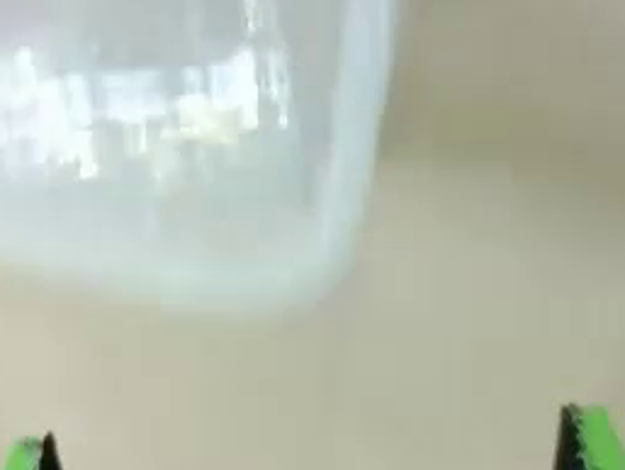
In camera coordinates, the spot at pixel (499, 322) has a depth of 44 centimeters.
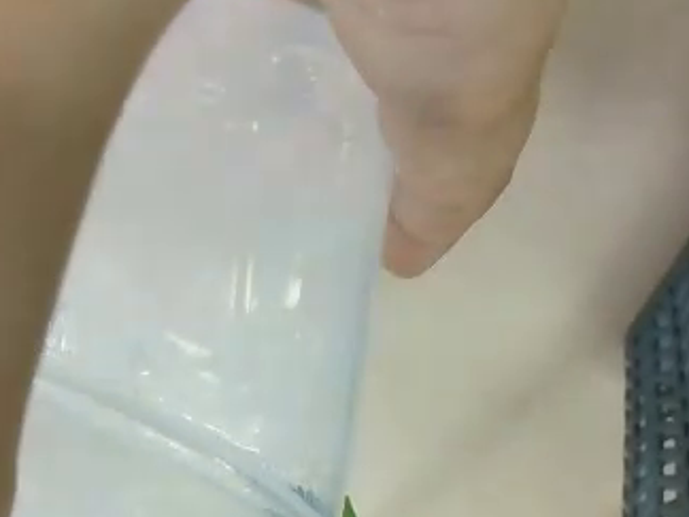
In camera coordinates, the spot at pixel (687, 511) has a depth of 21 centimeters.
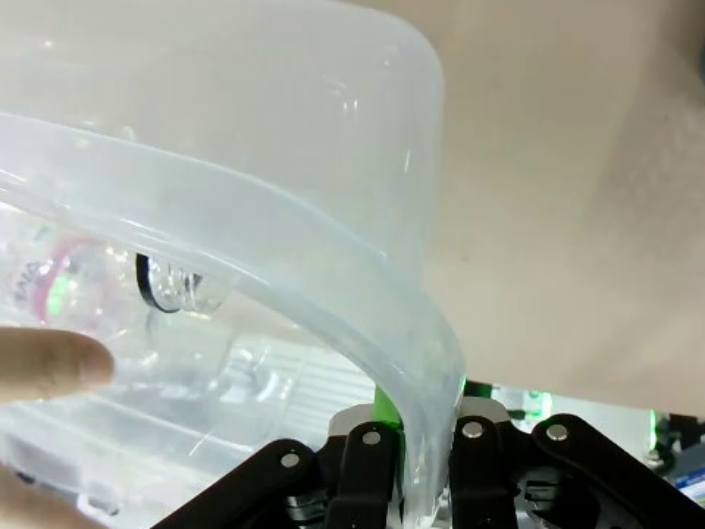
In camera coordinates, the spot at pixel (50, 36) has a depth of 29 centimeters.
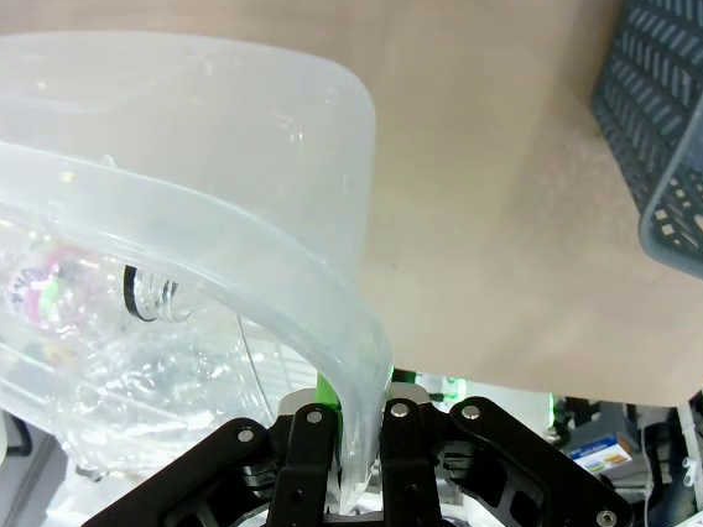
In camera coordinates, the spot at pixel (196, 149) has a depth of 27 centimeters.
